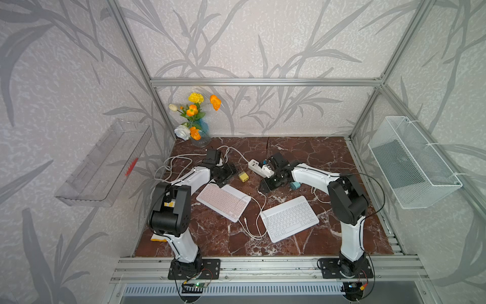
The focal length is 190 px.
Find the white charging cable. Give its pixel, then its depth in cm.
(315, 193), 95.3 cm
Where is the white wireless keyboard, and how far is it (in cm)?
(286, 219), 87.8 cm
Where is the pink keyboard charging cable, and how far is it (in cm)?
(258, 239), 82.1 cm
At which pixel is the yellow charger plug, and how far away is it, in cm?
(243, 176), 101.6 cm
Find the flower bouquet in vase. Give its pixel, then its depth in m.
(196, 130), 0.903 m
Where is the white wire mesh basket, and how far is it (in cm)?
(427, 183), 59.9 cm
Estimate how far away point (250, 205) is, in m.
0.926
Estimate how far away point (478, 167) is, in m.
0.574
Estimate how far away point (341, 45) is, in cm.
85.1
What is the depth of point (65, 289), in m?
0.560
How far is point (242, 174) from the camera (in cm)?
102.1
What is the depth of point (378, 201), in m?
0.995
